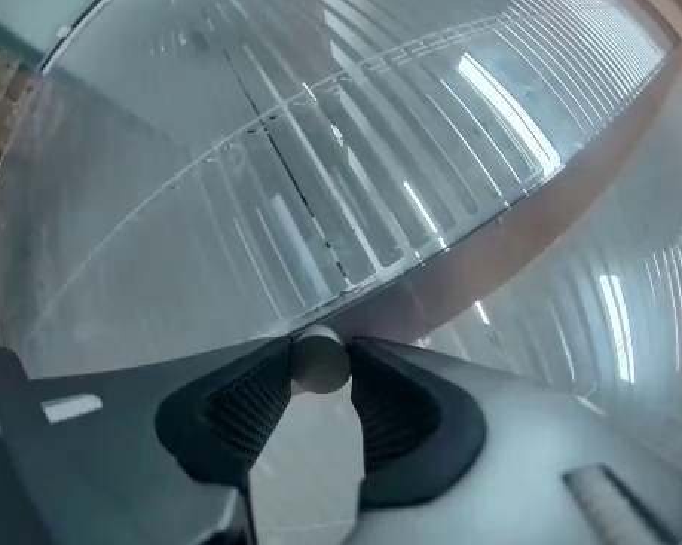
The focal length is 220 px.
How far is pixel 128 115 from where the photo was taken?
0.570ft

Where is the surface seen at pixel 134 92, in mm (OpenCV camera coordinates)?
(-293, -240, 175)

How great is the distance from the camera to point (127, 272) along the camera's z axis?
0.172 m

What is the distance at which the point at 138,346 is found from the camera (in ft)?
0.558

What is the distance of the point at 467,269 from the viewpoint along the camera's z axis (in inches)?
4.65

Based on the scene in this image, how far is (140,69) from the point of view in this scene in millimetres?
176

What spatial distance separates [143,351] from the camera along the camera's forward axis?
169 millimetres

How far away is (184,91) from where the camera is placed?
16.6 centimetres

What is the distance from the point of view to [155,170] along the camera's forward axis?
167 millimetres

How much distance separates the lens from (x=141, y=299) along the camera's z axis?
0.169m
